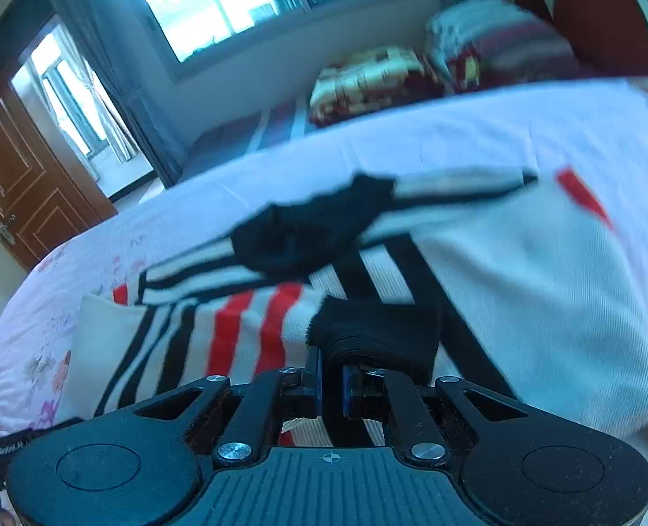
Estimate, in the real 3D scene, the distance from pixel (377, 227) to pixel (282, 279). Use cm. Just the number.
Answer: 8.2
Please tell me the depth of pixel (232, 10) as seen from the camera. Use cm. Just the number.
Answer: 144.6
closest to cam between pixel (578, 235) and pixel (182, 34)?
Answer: pixel (578, 235)
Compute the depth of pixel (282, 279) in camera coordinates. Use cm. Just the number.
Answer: 24.8
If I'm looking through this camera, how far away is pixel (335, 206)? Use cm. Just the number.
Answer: 28.7
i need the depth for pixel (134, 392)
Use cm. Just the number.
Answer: 20.5
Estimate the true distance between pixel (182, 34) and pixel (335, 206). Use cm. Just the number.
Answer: 198.5
